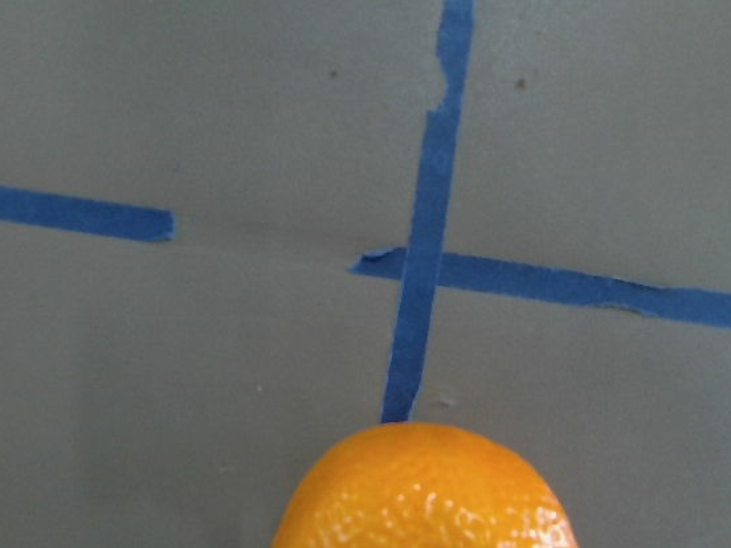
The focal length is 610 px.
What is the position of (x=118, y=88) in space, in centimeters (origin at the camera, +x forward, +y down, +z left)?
(17.9, -5.5, 7.3)

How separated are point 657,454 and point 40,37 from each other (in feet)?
0.706

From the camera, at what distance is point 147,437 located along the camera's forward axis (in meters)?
0.173

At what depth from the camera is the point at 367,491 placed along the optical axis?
4.96 inches

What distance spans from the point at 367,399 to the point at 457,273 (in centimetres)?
4.4

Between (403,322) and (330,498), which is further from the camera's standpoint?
(403,322)

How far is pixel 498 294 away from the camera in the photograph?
0.573ft

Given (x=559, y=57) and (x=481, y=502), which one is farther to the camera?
(x=559, y=57)

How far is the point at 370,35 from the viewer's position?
0.588ft

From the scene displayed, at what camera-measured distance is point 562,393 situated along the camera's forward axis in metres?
0.173

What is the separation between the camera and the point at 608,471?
172 millimetres

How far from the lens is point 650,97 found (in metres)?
0.177

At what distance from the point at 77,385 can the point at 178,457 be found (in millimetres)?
35

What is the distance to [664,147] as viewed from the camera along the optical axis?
0.580ft

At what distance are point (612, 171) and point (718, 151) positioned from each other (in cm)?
3.2

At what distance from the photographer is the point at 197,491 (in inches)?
6.79

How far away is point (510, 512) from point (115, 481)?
11.1cm

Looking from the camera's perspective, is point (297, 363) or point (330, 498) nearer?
point (330, 498)

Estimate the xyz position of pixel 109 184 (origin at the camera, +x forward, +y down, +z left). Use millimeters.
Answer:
(178, -26, 74)

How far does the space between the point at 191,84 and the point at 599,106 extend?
0.120 meters

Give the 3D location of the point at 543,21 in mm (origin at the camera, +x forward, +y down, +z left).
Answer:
(179, -75, -53)
